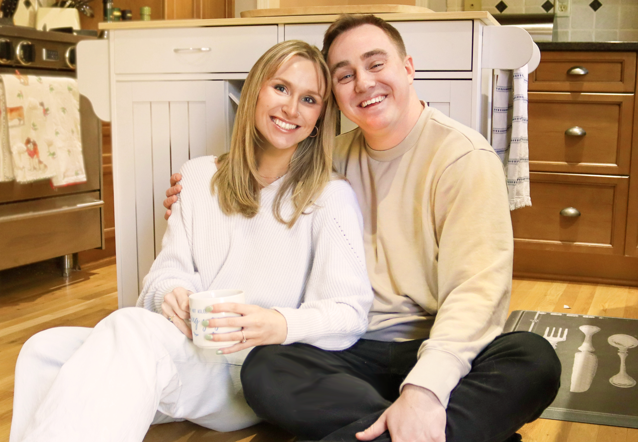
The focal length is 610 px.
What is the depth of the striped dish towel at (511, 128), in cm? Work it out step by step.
Endpoints: (508, 69), (513, 210)
True span ≈ 35.8 cm
Span in the image = √((513 − 508)² + (210 − 69)²) = 141 px
Depth = focal length × true span ÷ span in the image = 610 × 35.8 ÷ 141 = 154.9 cm
